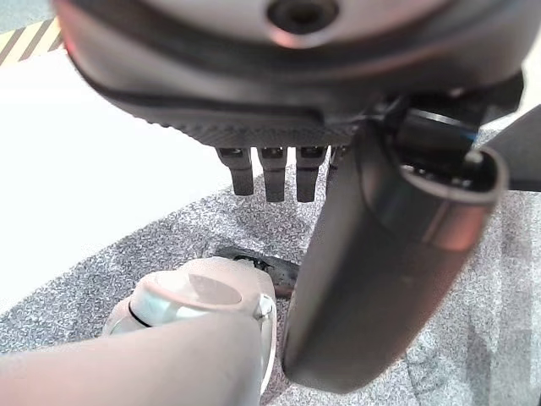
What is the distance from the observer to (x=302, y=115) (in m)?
0.061

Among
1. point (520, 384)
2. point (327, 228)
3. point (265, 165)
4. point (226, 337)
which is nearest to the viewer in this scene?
point (327, 228)

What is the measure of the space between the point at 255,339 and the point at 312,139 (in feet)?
0.441

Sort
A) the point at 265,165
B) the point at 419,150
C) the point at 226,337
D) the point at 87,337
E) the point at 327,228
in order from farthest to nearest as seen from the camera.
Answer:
the point at 87,337, the point at 265,165, the point at 226,337, the point at 327,228, the point at 419,150

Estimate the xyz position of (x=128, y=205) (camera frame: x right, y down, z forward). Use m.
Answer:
(-0.297, -0.015, 0.494)

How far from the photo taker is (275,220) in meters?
0.526

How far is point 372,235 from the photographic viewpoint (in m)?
0.061

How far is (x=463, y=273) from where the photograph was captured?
558mm

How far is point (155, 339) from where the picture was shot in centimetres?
10.4

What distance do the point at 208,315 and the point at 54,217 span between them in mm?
507

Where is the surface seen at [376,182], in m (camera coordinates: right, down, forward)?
(0.021, -0.007, 0.057)

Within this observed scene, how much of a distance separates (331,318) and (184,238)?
466 millimetres

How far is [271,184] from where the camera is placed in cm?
20.3

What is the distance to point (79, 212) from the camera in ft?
1.583

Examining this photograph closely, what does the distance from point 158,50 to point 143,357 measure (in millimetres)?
97

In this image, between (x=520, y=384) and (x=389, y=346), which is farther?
(x=520, y=384)

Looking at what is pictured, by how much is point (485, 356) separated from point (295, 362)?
2.143 feet

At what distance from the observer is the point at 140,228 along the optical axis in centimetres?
49.1

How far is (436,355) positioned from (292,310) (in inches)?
22.72

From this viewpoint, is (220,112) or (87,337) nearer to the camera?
(220,112)

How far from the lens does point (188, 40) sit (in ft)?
0.155

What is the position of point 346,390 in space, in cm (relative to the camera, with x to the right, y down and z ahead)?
(2.5, 7.0, 10.3)

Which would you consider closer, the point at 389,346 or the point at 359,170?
the point at 359,170
